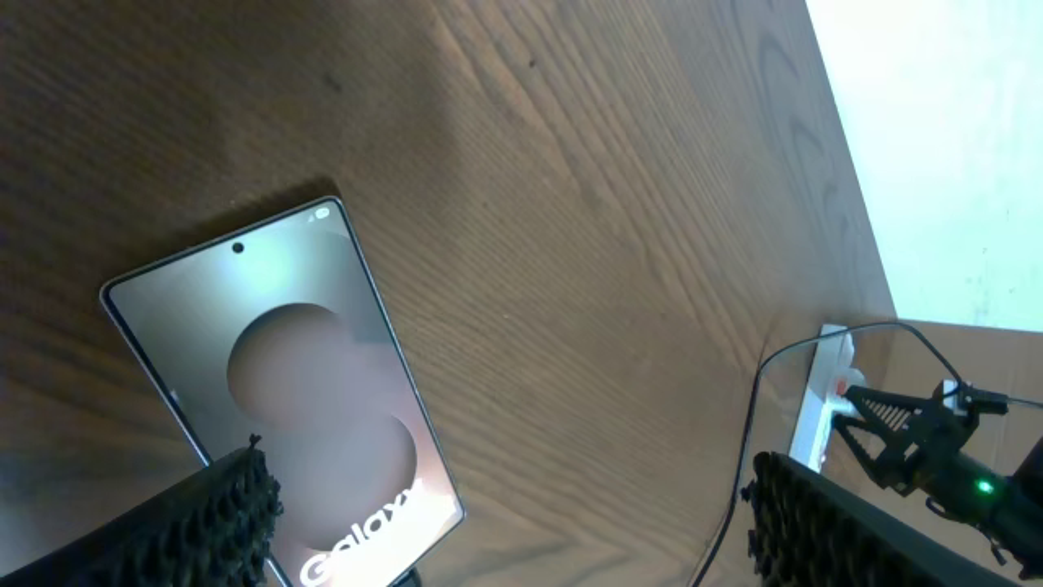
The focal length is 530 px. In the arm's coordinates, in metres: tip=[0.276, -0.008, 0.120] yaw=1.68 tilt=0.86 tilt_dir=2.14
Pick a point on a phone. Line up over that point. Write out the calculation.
Phone: pixel (251, 317)
Going straight down, the gripper lands at: (264, 365)
Gap right in the image ~ -0.003 m
Gap up in the image ~ 0.016 m
Image right, in the arm's axes = (cos(yaw), sin(yaw)) = (cos(1.68), sin(1.68)) = (-0.109, 0.994)
Image up, in the arm's axes = (-sin(yaw), cos(yaw)) = (-0.994, -0.109)
Move = gap right * image right + gap up * image up = -0.003 * (-0.109, 0.994) + 0.016 * (-0.994, -0.109) = (-0.016, -0.005) m
Target = tip + move = (0.276, -0.008) + (-0.016, -0.005) = (0.260, -0.013) m
Length of the move = sqrt((-0.016)**2 + (-0.005)**2) = 0.017 m
Lined up already (within 0.02 m)? 0.017 < 0.02, so yes
